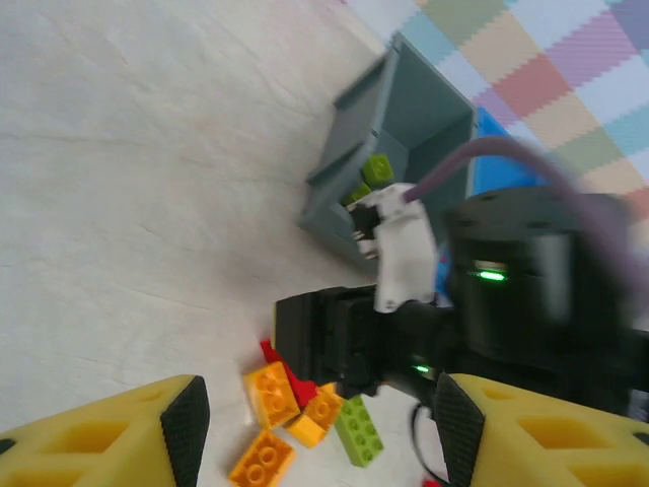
The distance from the fingertips to the studs-up brick at (269, 390) is 27 cm.
Looking down the gripper's axis, the fingertips are behind the small lime green brick at (355, 426) by 20 cm.
Lining the jaws up with the small lime green brick at (355, 426) requires a translation of 4 cm to the right and 26 cm down.
